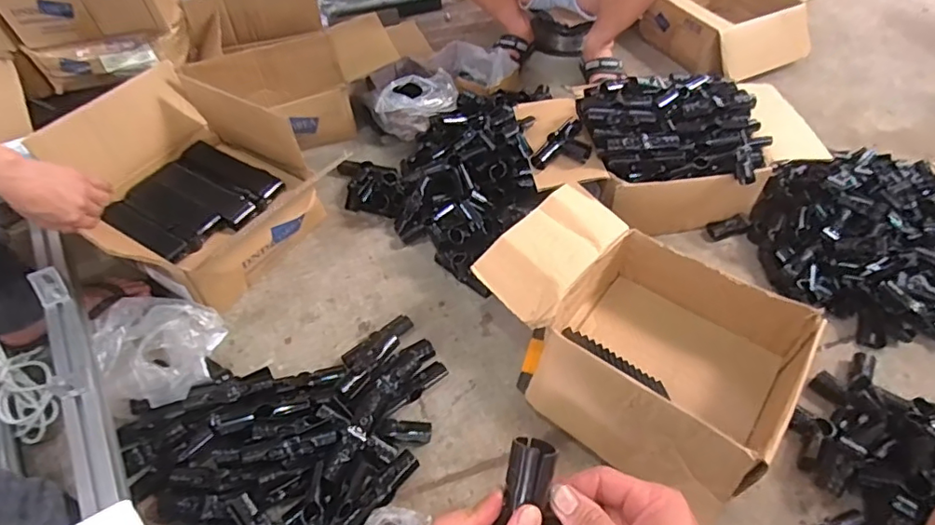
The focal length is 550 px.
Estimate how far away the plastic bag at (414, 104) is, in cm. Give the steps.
Endpoints: (379, 127), (450, 75)
Physical size: about 20.5 cm
Size in pixels = sqrt((450 - 379)^2 + (127 - 75)^2) = 88 px
Distance from the camera = focal length * physical size / size in pixels = 550 * 20.5 / 88 = 128.1 cm
